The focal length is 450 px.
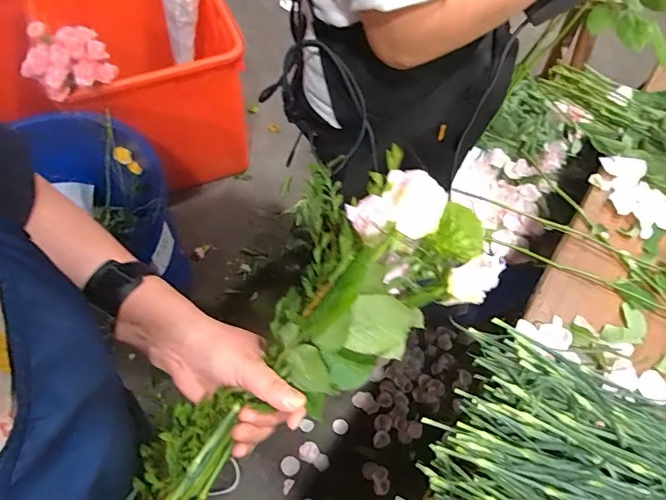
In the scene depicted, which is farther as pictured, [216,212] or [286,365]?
[216,212]

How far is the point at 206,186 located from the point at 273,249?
37.2 cm

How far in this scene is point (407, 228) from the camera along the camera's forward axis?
15.14 inches

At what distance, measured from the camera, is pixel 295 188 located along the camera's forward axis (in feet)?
5.455

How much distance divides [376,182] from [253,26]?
2017 millimetres

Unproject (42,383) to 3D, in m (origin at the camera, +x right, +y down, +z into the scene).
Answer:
(-0.157, 0.072, 0.246)

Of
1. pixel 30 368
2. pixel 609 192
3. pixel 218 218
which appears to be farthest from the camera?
pixel 218 218

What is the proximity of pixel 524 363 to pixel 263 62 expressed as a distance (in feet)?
6.563

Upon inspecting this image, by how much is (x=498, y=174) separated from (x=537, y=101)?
0.212 metres

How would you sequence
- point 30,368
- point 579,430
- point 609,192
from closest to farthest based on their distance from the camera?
1. point 30,368
2. point 579,430
3. point 609,192

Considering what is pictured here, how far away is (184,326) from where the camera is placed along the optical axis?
15.11 inches

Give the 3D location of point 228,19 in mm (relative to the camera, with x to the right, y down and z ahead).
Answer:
(-293, -647, 1277)

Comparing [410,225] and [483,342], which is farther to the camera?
[483,342]

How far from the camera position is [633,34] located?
22.14 inches

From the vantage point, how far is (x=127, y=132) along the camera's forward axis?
108.9cm

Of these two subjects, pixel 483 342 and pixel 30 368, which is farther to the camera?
pixel 483 342

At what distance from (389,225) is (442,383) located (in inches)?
43.32

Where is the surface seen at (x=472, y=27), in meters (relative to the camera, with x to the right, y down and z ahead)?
(0.135, -0.216, 0.440)

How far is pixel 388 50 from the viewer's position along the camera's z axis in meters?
0.450

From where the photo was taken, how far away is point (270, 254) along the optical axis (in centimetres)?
153.6

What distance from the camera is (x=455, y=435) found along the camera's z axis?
52.7 centimetres

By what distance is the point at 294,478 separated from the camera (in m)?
1.248

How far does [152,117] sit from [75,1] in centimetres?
48.0
